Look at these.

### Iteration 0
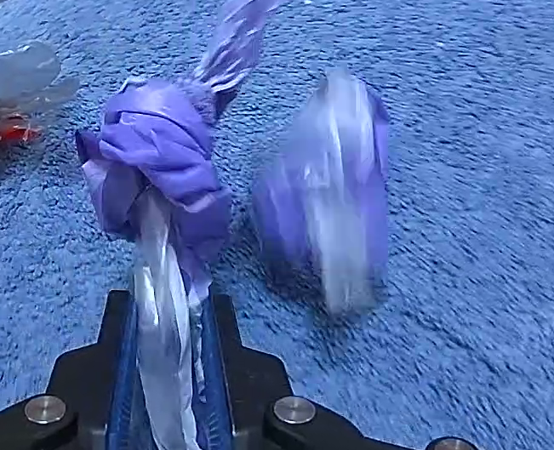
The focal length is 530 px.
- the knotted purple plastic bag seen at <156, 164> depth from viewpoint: 11cm
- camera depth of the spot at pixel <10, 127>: 18cm
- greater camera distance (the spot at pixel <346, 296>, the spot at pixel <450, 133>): the spot at pixel <450, 133>

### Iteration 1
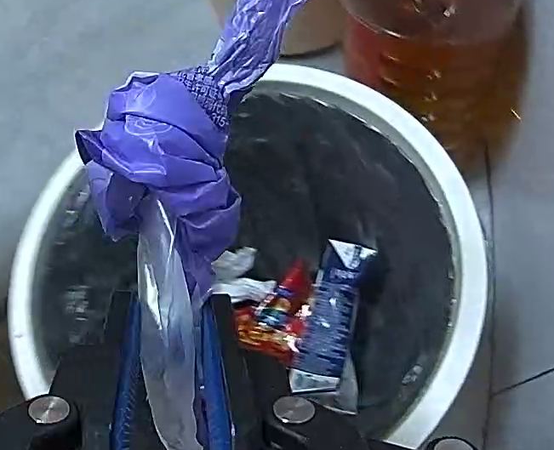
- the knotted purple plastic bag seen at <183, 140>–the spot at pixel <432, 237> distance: 20cm

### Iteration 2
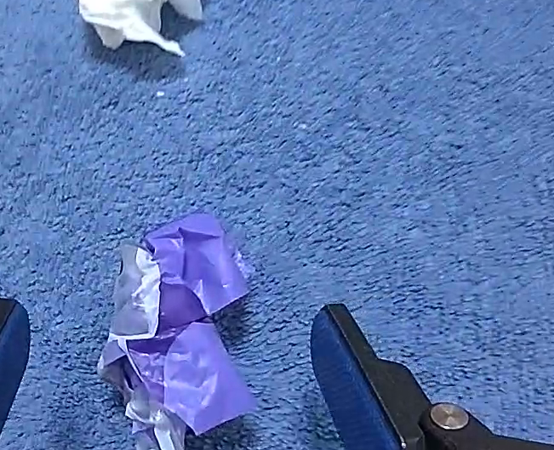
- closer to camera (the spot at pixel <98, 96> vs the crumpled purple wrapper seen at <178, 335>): the crumpled purple wrapper seen at <178, 335>
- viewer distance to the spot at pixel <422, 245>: 18cm

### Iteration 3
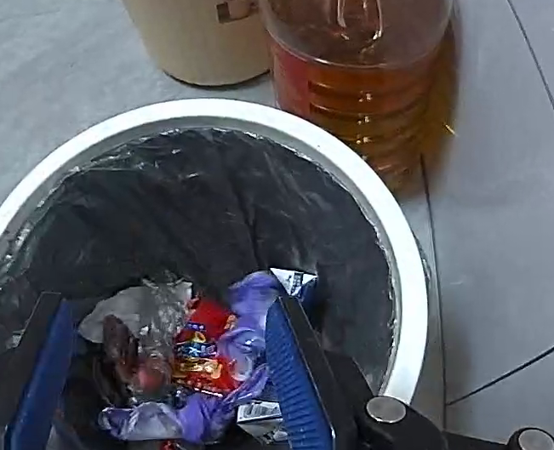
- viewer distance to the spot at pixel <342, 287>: 33cm
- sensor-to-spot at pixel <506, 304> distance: 32cm
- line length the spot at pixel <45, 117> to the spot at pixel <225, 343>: 46cm

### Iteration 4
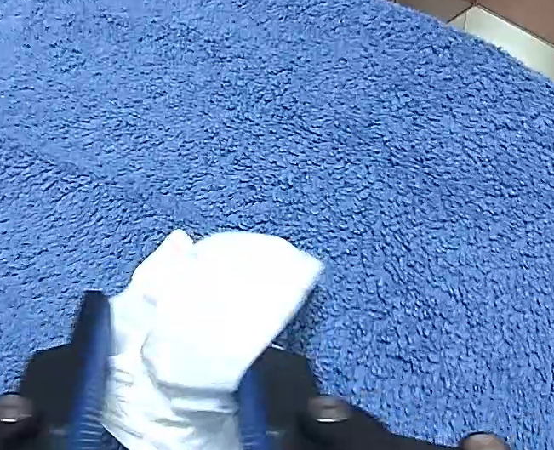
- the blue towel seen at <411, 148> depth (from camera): 18cm
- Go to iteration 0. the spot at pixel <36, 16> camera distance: 25cm
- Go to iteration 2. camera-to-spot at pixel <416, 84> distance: 22cm
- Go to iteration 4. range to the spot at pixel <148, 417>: 10cm
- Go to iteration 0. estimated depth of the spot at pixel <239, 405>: 8cm
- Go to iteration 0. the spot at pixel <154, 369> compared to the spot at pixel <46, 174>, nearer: the spot at pixel <154, 369>
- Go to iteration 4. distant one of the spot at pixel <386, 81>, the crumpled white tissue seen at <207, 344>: the spot at pixel <386, 81>
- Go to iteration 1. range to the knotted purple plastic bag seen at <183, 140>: 10cm
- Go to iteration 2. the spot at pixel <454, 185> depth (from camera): 19cm
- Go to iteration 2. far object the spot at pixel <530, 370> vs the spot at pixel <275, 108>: the spot at pixel <275, 108>
